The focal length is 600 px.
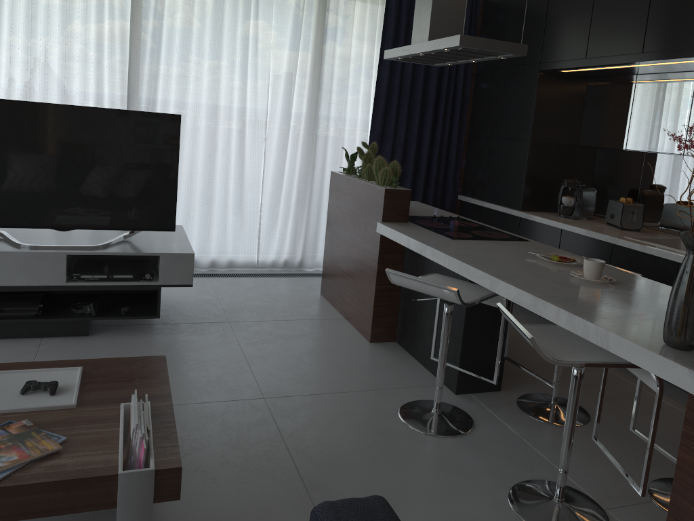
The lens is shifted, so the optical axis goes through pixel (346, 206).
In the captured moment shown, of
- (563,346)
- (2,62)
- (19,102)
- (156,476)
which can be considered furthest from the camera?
(2,62)

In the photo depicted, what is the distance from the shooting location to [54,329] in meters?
3.33

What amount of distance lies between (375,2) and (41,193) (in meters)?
3.15

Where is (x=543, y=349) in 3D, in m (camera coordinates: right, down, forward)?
(0.66, 0.48, 2.01)

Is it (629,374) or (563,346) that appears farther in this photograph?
(629,374)

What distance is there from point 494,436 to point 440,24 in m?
2.48

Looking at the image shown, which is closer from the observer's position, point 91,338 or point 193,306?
point 91,338

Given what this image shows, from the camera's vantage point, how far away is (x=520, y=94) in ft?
15.9

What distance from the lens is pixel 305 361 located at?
3324mm

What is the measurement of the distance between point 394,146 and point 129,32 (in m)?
2.39

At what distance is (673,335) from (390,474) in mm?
2472

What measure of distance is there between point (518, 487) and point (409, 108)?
3.71 meters

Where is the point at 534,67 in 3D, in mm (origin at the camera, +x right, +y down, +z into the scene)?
(1472, -1095, 4702)

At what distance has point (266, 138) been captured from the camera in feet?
16.6

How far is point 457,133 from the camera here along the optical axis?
5.58 meters

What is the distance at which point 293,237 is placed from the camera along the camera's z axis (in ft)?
17.3

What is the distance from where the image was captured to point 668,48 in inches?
139

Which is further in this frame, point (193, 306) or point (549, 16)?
point (549, 16)

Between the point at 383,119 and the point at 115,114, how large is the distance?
99.2 inches

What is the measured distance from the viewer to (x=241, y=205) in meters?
5.04

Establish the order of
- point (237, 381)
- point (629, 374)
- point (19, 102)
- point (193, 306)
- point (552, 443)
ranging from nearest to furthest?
1. point (552, 443)
2. point (237, 381)
3. point (19, 102)
4. point (629, 374)
5. point (193, 306)

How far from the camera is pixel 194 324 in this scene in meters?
3.75

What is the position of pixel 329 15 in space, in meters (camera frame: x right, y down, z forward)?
(-0.15, -1.63, 5.10)
